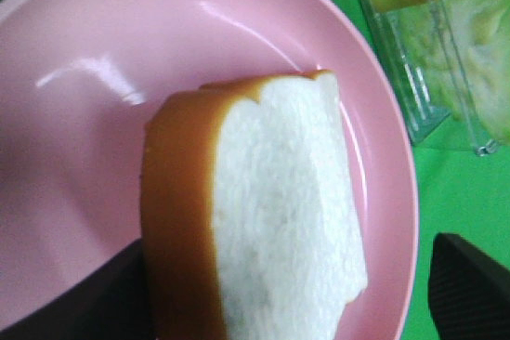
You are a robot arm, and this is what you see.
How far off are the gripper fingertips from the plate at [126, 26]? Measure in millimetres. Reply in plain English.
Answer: That's about 102 millimetres.
